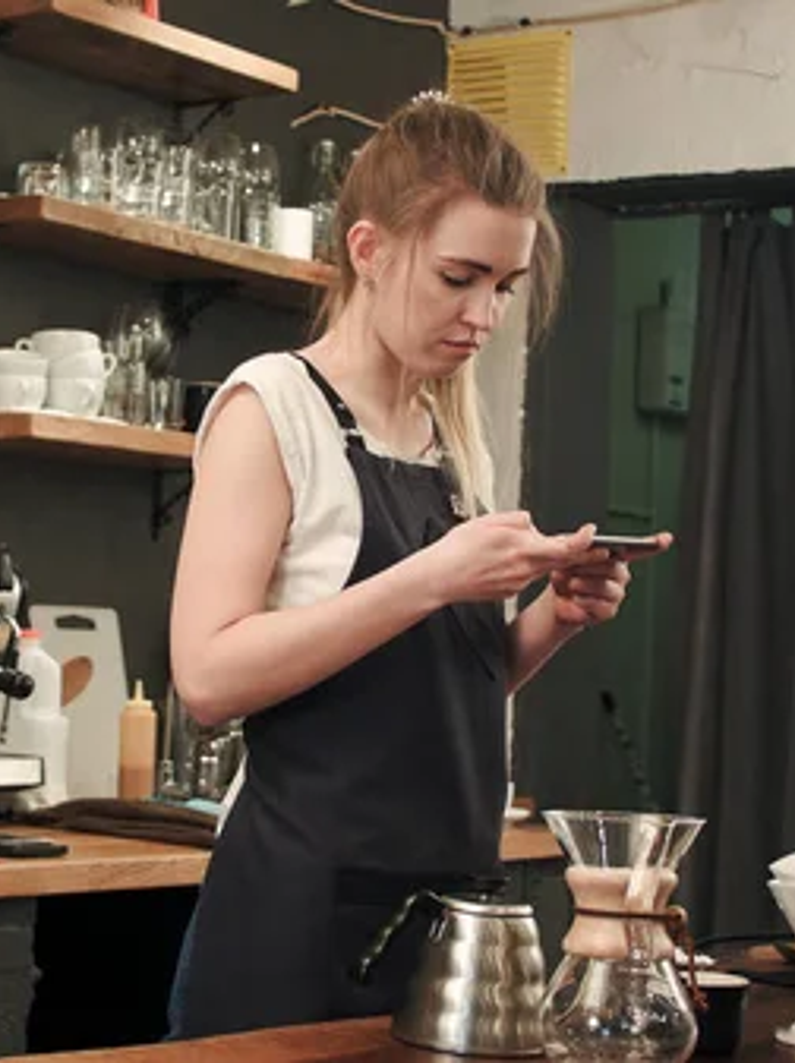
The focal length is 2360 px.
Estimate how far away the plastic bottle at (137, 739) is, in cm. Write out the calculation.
Edge pixels: (140, 681), (136, 800)
Physical size: about 22.4 cm
Size in the image = sqrt((140 - 136)^2 + (800 - 681)^2) = 119 px
Distance from the camera = focal length * physical size / size in the image = 2360 * 22.4 / 119 = 444.2 cm
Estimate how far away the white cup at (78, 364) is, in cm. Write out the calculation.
Edge pixels: (47, 364), (109, 364)
Physical size: about 11.5 cm
Size in the image = 109 - 47 = 62 px
Distance from the camera = focal length * physical size / size in the image = 2360 * 11.5 / 62 = 437.7 cm
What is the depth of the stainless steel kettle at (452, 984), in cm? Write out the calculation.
Edge pixels: (357, 975), (546, 975)
Physical size: about 15.0 cm
Size in the image = 546 - 357 = 189 px
Distance from the camera = focal length * physical size / size in the image = 2360 * 15.0 / 189 = 187.3 cm
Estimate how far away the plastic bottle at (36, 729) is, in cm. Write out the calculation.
Edge pixels: (34, 628), (32, 809)
Physical size: about 32.4 cm
Size in the image = sqrt((34 - 32)^2 + (809 - 628)^2) = 181 px
Distance from the camera = focal length * physical size / size in the image = 2360 * 32.4 / 181 = 422.5 cm
